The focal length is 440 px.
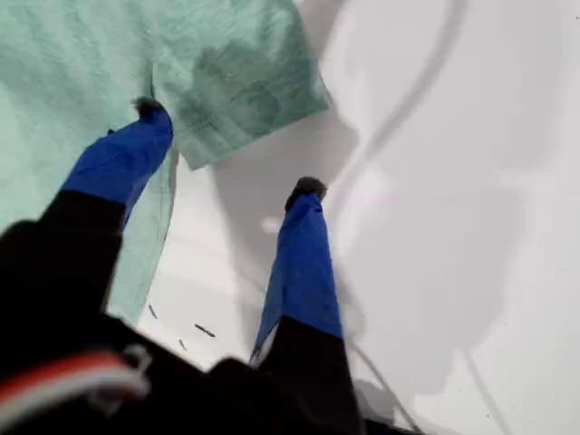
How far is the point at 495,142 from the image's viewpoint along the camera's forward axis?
0.208 m

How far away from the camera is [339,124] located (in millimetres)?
223

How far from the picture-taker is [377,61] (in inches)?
8.14

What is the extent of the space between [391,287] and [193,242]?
4.79 inches

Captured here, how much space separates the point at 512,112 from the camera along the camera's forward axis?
0.201 meters

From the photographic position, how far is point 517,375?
0.825 ft

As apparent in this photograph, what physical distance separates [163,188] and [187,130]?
44 millimetres

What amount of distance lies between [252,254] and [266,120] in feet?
0.269

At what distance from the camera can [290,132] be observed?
0.760 ft

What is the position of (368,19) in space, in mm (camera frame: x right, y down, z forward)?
(37, -89, 201)

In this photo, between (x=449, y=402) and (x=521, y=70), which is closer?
(x=521, y=70)

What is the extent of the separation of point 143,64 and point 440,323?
0.695 feet

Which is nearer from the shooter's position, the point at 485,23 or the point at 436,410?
the point at 485,23

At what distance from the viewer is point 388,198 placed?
0.231 m

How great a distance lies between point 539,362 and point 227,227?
0.622 feet

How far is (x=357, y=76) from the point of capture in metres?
0.212

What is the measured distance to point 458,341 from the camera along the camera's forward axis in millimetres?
252

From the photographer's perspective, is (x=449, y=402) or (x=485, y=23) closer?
(x=485, y=23)

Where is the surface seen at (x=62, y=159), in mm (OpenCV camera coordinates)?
(-135, -35, 269)

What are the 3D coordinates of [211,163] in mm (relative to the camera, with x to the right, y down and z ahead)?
(-42, -31, 250)

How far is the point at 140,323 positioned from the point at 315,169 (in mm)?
173
